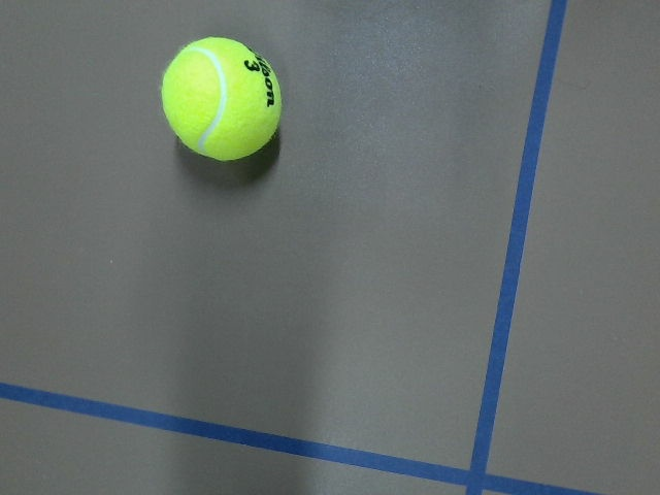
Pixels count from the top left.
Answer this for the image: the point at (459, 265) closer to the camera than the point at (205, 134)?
No
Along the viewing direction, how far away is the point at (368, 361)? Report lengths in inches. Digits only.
12.1
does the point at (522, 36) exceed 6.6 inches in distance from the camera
Yes
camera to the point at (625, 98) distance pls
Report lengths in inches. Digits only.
12.1
